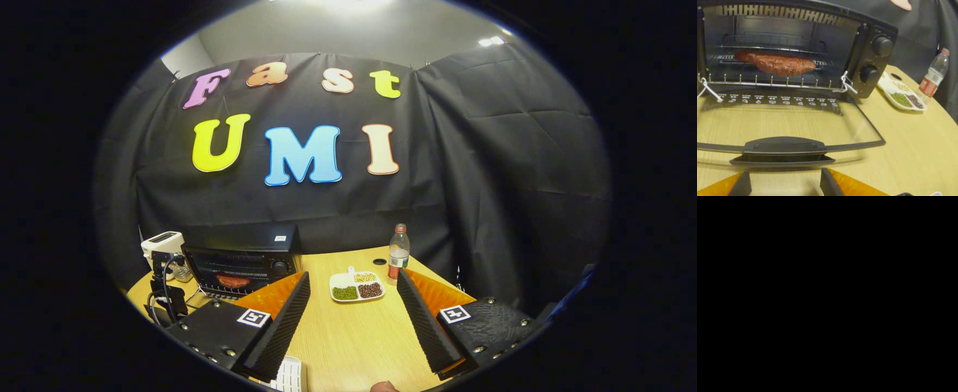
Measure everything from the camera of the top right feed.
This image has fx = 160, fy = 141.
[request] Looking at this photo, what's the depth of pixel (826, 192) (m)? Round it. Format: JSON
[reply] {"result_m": 0.12}
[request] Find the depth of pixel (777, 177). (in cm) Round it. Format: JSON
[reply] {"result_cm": 15}
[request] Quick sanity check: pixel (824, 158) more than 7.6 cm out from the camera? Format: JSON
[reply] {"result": true}
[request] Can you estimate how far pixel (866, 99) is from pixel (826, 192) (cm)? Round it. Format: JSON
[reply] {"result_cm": 30}
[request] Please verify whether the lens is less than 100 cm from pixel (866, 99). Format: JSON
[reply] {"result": true}
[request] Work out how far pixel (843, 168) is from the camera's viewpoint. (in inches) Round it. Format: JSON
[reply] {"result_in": 8}
